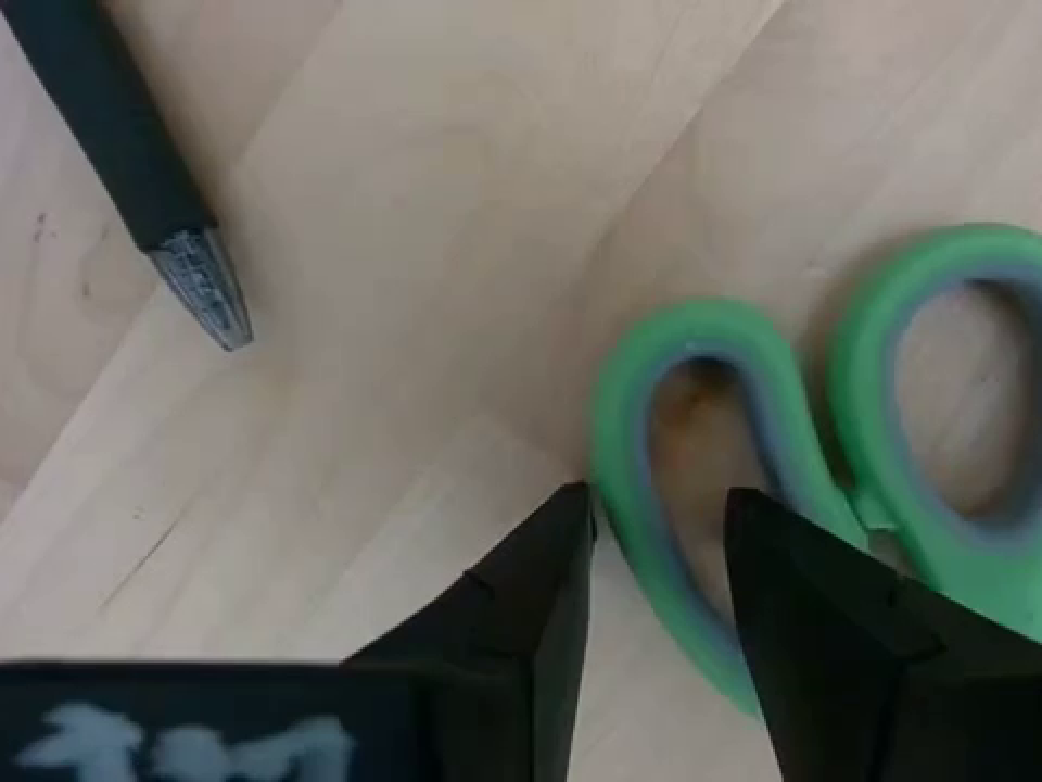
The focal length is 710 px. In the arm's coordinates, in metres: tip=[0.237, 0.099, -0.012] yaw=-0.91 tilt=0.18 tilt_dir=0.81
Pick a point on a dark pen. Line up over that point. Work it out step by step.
Dark pen: at (107, 118)
Spot straight below the gripper: (653, 516)
Error right in the picture ~ -0.072 m
Error up in the picture ~ 0.057 m
Picture right, in the arm's axes = (cos(yaw), sin(yaw)) = (cos(-0.91), sin(-0.91)) = (0.614, -0.790)
Picture up, in the arm's axes = (-sin(yaw), cos(yaw)) = (0.790, 0.614)
Move = error right * picture right + error up * picture up = -0.072 * (0.614, -0.790) + 0.057 * (0.790, 0.614) = (0.001, 0.092) m
Goal = tip + move = (0.237, 0.099) + (0.001, 0.092) = (0.238, 0.191) m
Distance to move = sqrt(0.001**2 + 0.092**2) = 0.092 m
Already lined up (within 0.02 m)? 0.092 >= 0.02, so no
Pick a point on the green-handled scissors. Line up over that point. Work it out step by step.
Green-handled scissors: at (988, 557)
Spot straight below the gripper: (653, 516)
Error right in the picture ~ 0.050 m
Error up in the picture ~ -0.003 m
Picture right, in the arm's axes = (cos(yaw), sin(yaw)) = (cos(-0.91), sin(-0.91)) = (0.614, -0.790)
Picture up, in the arm's axes = (-sin(yaw), cos(yaw)) = (0.790, 0.614)
Move = error right * picture right + error up * picture up = 0.050 * (0.614, -0.790) + (-0.003) * (0.790, 0.614) = (0.028, -0.041) m
Goal = tip + move = (0.237, 0.099) + (0.028, -0.041) = (0.265, 0.058) m
Distance to move = sqrt(0.028**2 + (-0.041)**2) = 0.050 m
Already lined up (within 0.02 m)? 0.050 >= 0.02, so no
